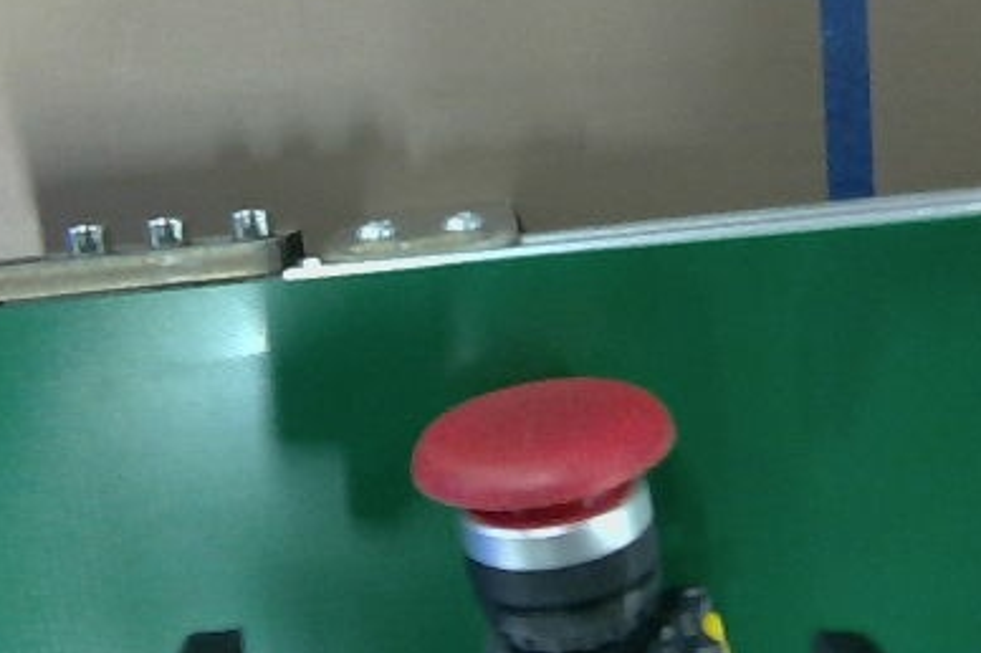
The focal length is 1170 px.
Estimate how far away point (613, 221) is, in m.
0.26
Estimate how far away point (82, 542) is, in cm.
20.2
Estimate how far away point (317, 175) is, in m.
0.26
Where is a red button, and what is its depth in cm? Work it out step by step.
Position in the image: (554, 451)
Opposite edges: (412, 471), (672, 434)
Span in the image = √((672 - 412)² + (471 - 434)²) = 263 px
Real span ≈ 4.1 cm
Depth = focal length × real span / span in the image = 1170 × 4.1 / 263 = 18.2 cm
